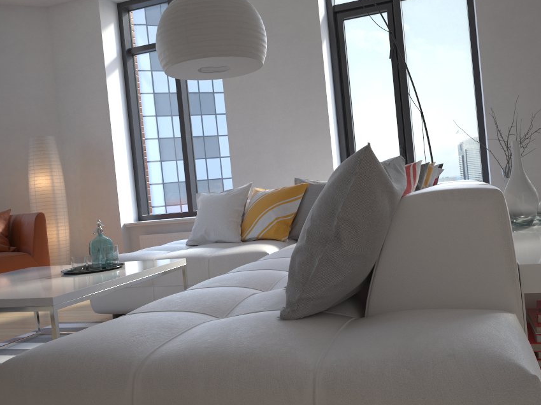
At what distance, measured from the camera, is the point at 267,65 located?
17.3ft

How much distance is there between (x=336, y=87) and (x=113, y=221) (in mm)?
2668

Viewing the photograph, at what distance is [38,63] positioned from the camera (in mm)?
5994

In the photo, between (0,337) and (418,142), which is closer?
(0,337)

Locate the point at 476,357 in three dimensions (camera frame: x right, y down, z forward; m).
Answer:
(0.38, 0.29, 1.04)

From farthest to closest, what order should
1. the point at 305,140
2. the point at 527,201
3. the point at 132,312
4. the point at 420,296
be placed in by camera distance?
the point at 305,140
the point at 527,201
the point at 132,312
the point at 420,296

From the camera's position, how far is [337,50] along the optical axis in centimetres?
546

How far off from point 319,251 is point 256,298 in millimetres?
484

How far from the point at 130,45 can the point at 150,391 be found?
18.4 feet

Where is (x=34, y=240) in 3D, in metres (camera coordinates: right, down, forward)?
(-2.02, 0.33, 4.81)

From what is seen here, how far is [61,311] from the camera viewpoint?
4.41 metres

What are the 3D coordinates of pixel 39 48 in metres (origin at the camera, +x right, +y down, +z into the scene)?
(-2.47, -1.65, 6.01)

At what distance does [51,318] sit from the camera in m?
2.14

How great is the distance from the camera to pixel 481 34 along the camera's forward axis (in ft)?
15.3

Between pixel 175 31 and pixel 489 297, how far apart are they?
2.03m

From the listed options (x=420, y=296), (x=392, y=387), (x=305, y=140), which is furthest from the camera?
(x=305, y=140)

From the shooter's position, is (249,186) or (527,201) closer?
(527,201)

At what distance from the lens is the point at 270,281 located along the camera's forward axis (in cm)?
221

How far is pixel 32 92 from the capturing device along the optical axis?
596 cm

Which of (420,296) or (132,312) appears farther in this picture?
(132,312)

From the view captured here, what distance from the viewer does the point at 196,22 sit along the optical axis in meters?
2.77

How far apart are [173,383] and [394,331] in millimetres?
488

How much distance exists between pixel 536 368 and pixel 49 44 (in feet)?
20.0
